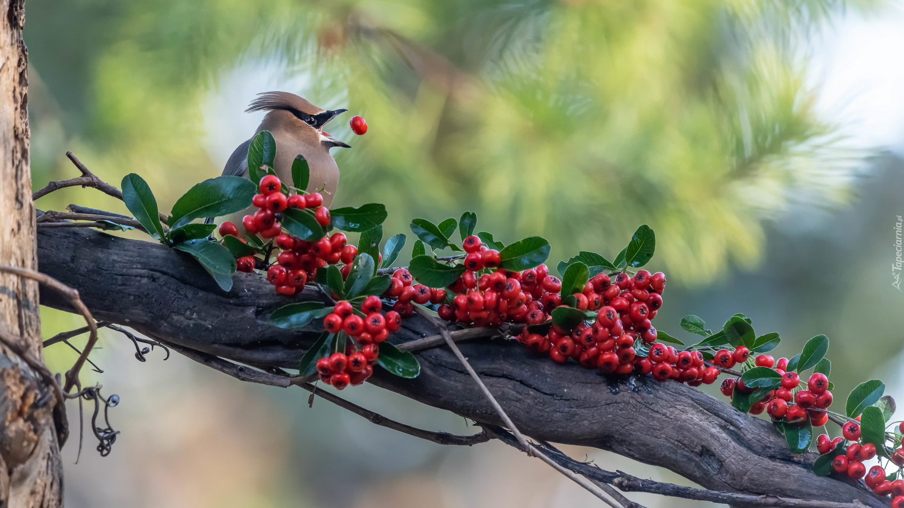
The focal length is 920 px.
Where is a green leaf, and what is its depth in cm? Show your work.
Position in the image: (213, 199)
Edges: (172, 213), (254, 184)
Size in pixels = sqrt((254 - 172)^2 + (213 - 184)^2) = 87 px
True size ≈ 4.0 cm
Distance = focal length * true size / size in pixels = 920 * 4.0 / 87 = 42.3 cm
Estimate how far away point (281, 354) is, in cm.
43.2
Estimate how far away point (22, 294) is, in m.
0.369
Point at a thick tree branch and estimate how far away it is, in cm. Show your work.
Position in the image: (443, 381)
Edges: (44, 260), (880, 501)
Size in pixels = sqrt((880 - 44)^2 + (501 - 260)^2) = 870 px
True size ≈ 41.1 cm
Distance = focal length * true size / size in pixels = 920 * 41.1 / 870 = 43.5 cm
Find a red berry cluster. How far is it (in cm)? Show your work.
Position in the image: (290, 247)
Edges: (252, 202), (346, 276)
Size in pixels = sqrt((346 - 252)^2 + (276 - 202)^2) = 120 px
True size ≈ 5.4 cm
Distance = focal length * true size / size in pixels = 920 * 5.4 / 120 = 41.4 cm
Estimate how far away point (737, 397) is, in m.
0.466
